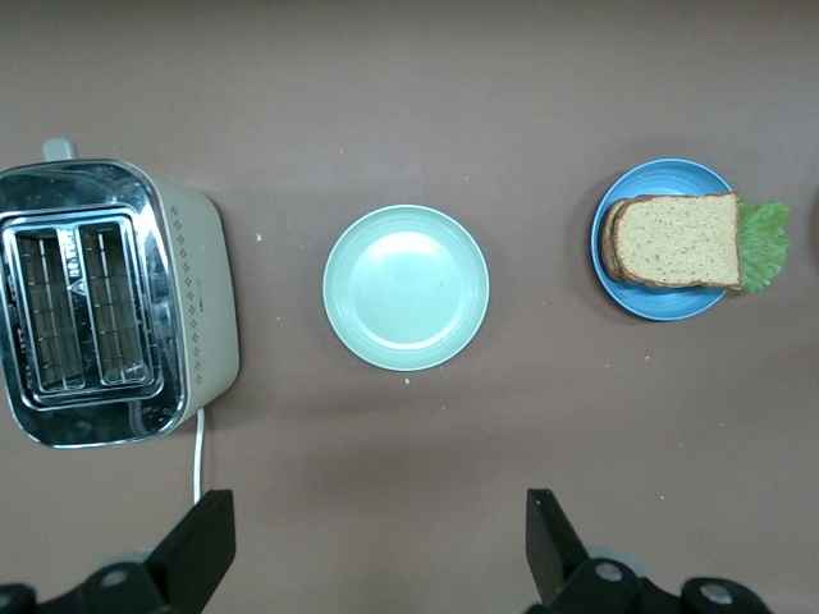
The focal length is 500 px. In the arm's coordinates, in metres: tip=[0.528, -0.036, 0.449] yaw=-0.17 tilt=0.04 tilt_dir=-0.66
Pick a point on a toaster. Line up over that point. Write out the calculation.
Toaster: at (120, 339)
Going straight down, the gripper lands at: (392, 324)
Gap right in the picture ≈ -0.245 m
Gap up in the picture ≈ 0.013 m, ignoring height (the point only appears below the landing spot because of the viewpoint)
Picture right, in the arm's axes = (cos(yaw), sin(yaw)) = (cos(-0.17), sin(-0.17)) = (0.986, -0.169)
Picture up, in the arm's axes = (-sin(yaw), cos(yaw)) = (0.169, 0.986)
Move = gap right × picture right + gap up × picture up = -0.245 × (0.986, -0.169) + 0.013 × (0.169, 0.986) = (-0.239, 0.054) m
New position = tip + move = (0.528, -0.036) + (-0.239, 0.054) = (0.289, 0.018) m
Length of the move = √((-0.239)² + 0.054²) = 0.245 m
Lined up before moving (within 0.02 m)? 0.245 ≥ 0.02, so no
